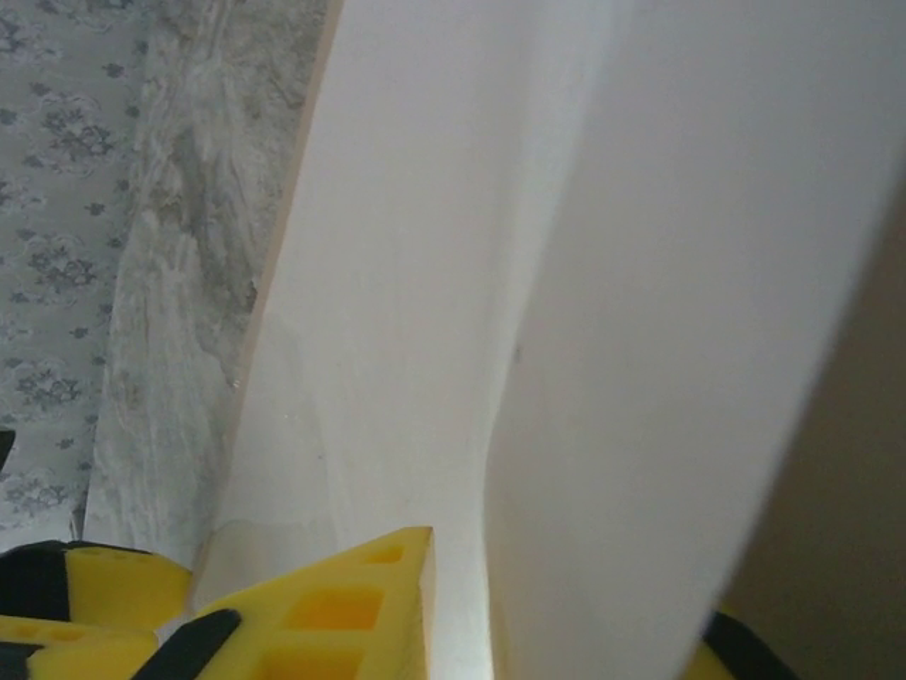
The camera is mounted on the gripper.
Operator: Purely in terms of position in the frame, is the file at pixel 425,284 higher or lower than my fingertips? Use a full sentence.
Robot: In the frame, the file at pixel 425,284 appears higher than the fingertips.
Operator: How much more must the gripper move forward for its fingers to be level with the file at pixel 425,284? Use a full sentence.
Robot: The forward offset of the file at pixel 425,284 from the gripper's fingertips along the approach axis is 6.5cm.
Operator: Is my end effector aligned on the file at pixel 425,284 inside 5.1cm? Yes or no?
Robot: yes
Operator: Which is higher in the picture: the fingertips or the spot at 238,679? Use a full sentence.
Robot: In the picture, the fingertips appear higher than the spot at 238,679.
